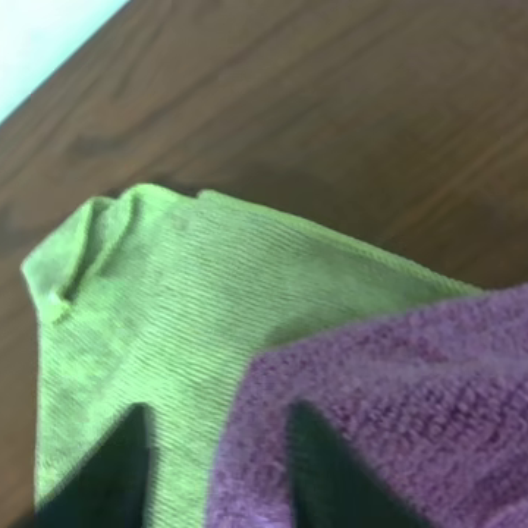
Which direction and how far sideways to align the fingertips with the green cloth at pixel 145,294? Measure in centimeters. Answer in JSON. Positive means right. -> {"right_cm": -2.9}
If we only count the gripper's forward direction, how far is the green cloth at pixel 145,294 from the fingertips? Measure in centimeters. Answer in JSON. -> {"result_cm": 10.1}
What is the forward (approach-axis) distance from the jaw tips to the purple cloth at pixel 483,396? Measure in centimeters. Answer in JSON. -> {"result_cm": 1.6}
